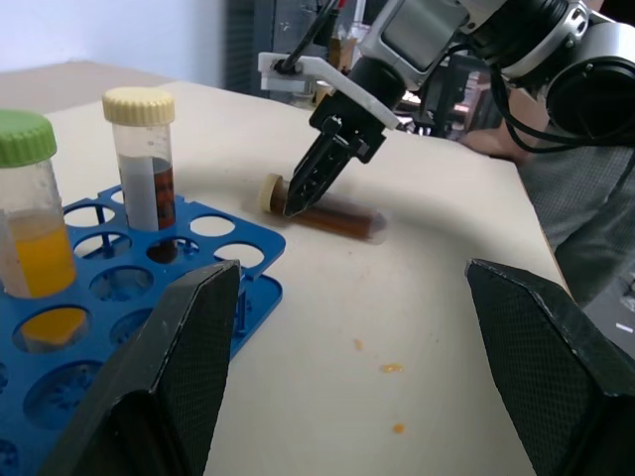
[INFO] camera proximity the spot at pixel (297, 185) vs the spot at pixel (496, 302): spot at pixel (496, 302)
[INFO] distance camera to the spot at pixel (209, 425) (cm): 7.6
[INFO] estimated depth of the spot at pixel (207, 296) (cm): 7.9
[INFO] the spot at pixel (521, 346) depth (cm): 7.6
